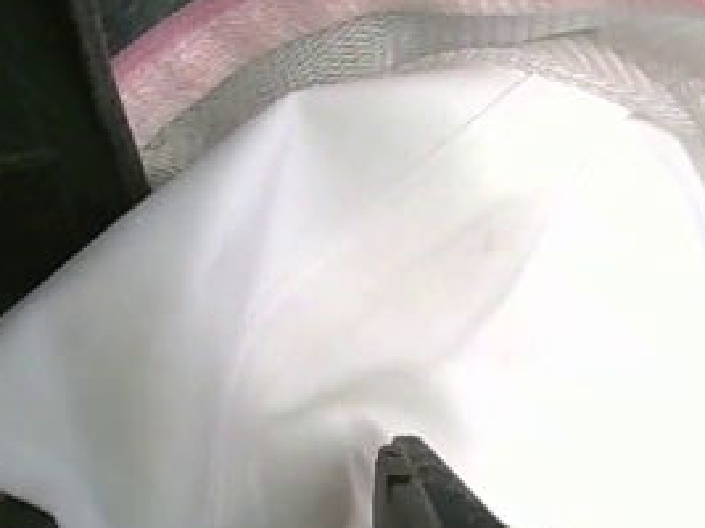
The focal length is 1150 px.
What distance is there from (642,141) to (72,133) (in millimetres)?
82

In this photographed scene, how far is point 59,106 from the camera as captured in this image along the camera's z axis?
5.23 inches

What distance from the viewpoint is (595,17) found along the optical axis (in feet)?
0.53

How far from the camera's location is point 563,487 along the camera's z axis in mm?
167

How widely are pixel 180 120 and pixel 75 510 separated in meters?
0.06

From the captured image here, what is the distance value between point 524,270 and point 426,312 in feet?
0.05

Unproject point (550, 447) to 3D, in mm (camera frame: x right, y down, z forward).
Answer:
(28, 27, 166)

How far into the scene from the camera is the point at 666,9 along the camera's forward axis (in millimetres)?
159

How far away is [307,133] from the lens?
0.15m

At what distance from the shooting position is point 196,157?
0.520 feet

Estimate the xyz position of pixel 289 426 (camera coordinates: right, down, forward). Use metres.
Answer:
(-0.008, 0.021, 0.148)

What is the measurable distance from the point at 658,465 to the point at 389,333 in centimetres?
4.7

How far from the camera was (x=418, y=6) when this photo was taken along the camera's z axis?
6.28 inches

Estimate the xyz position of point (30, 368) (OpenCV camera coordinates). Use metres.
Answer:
(-0.038, 0.012, 0.131)

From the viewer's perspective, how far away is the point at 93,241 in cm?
14.2

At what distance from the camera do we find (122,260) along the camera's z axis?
13.8 centimetres

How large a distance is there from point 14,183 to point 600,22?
8.2cm
